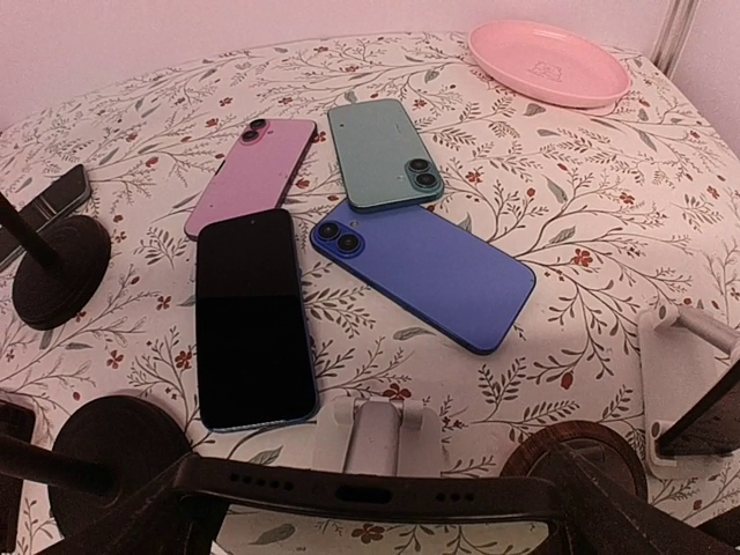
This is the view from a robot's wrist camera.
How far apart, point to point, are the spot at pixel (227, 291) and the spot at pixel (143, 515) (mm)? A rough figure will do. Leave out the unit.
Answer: 187
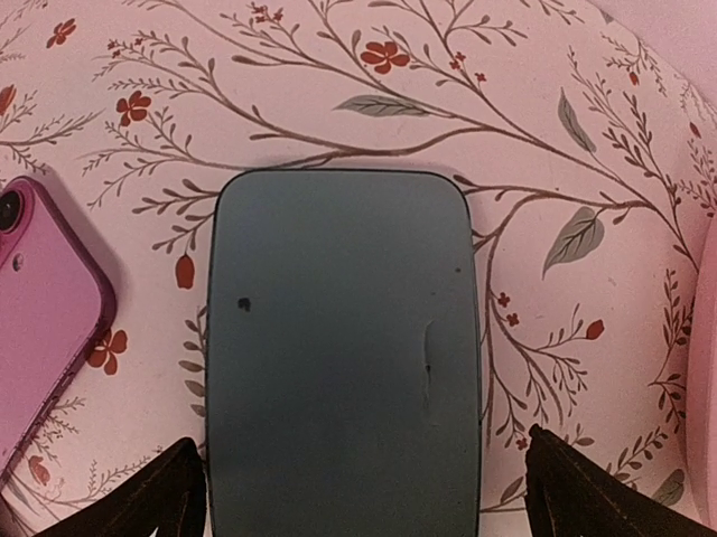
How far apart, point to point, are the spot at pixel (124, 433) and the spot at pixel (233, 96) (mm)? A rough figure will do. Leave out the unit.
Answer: 113
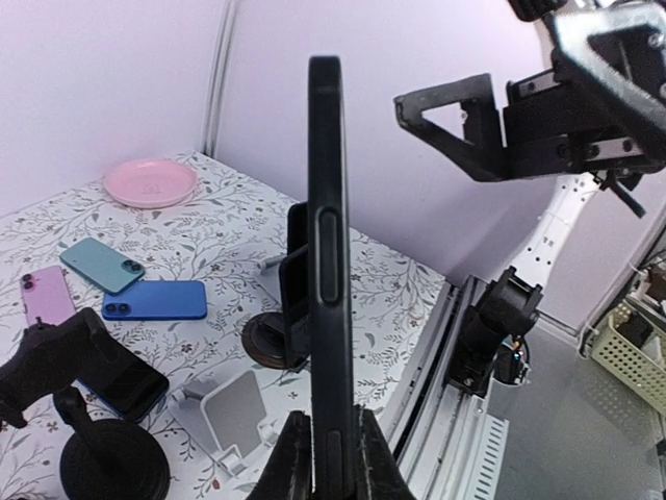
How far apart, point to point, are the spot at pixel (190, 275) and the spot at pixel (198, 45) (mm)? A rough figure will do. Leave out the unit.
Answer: 557
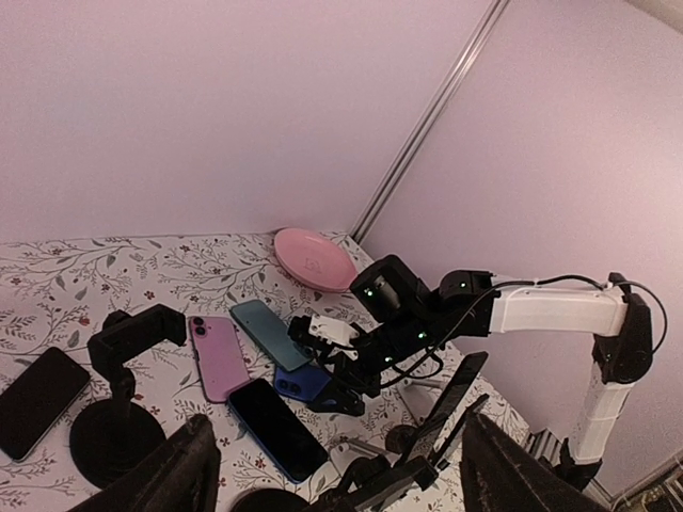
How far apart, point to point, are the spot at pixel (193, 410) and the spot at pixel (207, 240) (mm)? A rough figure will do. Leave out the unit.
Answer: 369
